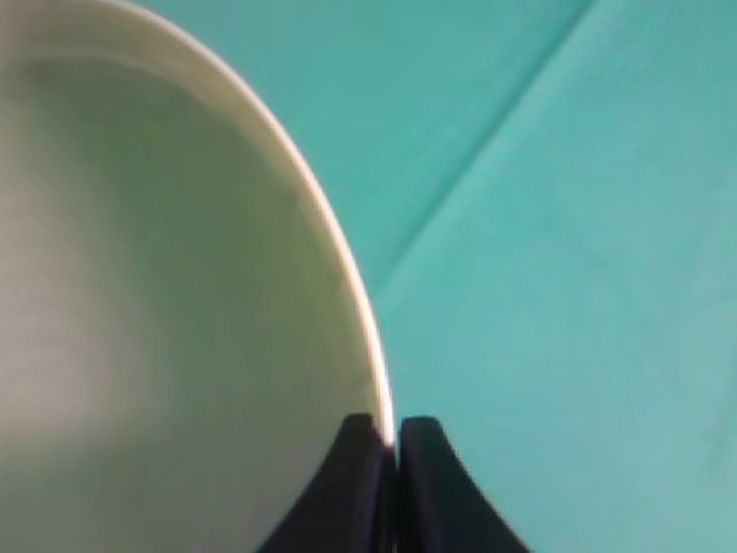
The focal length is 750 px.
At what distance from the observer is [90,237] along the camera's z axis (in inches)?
5.78

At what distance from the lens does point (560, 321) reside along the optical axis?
0.327 m

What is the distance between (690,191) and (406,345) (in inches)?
5.83

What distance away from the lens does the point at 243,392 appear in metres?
0.139

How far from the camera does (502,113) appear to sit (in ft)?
1.102

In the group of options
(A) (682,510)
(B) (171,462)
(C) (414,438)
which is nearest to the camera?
(C) (414,438)

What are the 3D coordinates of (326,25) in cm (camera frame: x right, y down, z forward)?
(-1.9, -11.2, 33.4)

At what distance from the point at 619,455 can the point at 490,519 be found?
25.9cm

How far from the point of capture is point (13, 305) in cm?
14.7

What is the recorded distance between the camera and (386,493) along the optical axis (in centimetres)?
10.4

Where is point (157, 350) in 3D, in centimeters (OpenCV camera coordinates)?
(-3.9, 1.4, 14.2)

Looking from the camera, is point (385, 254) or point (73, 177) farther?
point (385, 254)

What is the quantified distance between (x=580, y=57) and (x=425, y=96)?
7.6 centimetres

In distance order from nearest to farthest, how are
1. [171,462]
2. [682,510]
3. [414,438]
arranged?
[414,438] < [171,462] < [682,510]

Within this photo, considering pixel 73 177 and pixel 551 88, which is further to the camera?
pixel 551 88

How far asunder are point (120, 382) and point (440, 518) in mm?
79

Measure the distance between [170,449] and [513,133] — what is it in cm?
24.0

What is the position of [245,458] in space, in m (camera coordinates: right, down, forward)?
(-0.022, 0.032, 0.137)

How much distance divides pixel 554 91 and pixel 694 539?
203 millimetres

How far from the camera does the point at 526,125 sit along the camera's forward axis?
0.336 metres

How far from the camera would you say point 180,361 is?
0.141 metres

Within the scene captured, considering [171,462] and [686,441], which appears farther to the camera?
[686,441]

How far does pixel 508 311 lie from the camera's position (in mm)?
325
